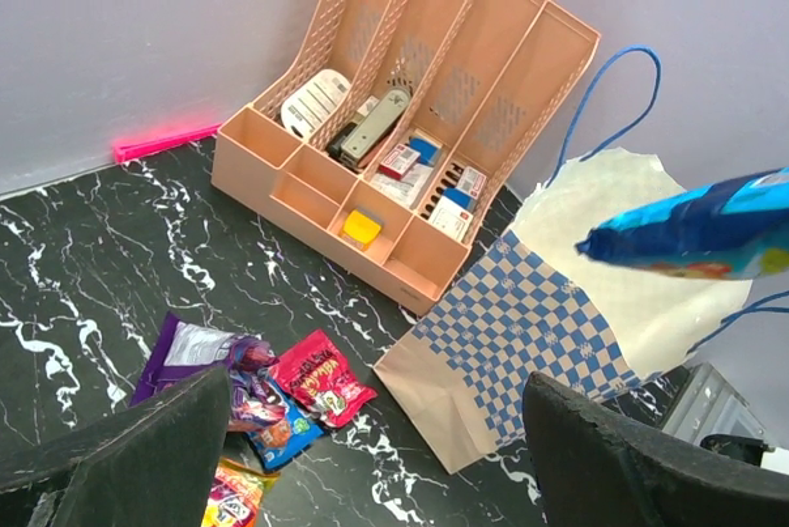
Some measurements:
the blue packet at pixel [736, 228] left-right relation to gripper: right
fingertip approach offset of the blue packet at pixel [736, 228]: 0.168 metres
